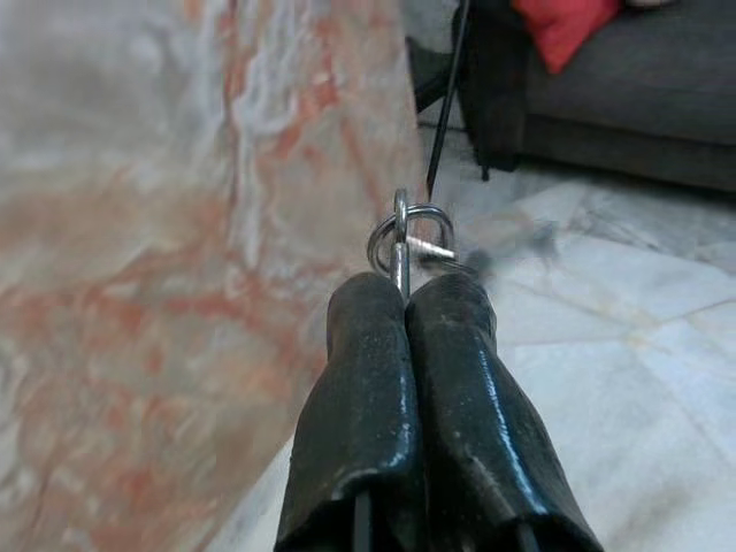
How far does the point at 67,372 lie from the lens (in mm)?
384

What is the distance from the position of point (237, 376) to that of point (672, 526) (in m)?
0.684

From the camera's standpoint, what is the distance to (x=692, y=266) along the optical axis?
3.436 ft

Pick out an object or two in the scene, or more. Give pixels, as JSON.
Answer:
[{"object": "silver key ring", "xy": [406, 235]}]

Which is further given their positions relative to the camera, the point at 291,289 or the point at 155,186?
the point at 291,289

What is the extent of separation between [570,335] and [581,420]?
19.1 cm

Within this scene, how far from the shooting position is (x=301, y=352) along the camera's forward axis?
64.0 cm

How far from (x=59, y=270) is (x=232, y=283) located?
0.173m

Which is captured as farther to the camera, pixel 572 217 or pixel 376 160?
pixel 572 217

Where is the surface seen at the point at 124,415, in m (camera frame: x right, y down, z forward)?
(-0.232, 0.128, 0.439)

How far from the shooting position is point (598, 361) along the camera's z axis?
0.923 metres

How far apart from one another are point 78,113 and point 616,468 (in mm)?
879

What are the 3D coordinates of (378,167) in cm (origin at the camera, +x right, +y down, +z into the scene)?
(0.9, -16.0, 67.7)

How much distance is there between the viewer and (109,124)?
364 mm

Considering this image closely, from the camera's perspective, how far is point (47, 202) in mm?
342

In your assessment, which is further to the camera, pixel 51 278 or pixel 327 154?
pixel 327 154

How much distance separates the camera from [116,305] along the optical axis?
1.331 ft

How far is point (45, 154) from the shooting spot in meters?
0.333
